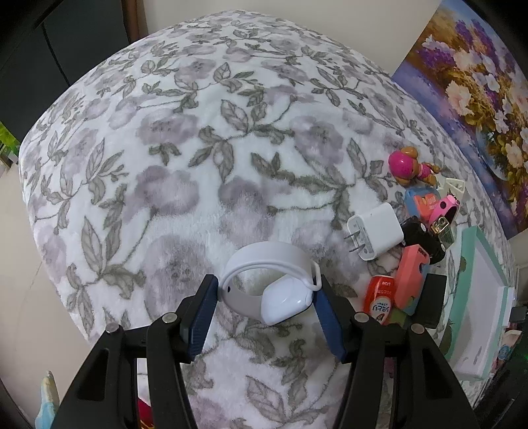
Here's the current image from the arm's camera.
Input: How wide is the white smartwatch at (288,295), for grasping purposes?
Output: Around 5.2 centimeters across.
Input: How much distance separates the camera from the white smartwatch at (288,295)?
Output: Estimated at 11.5 centimeters.
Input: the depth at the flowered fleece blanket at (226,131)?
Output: Estimated at 18.6 centimeters.
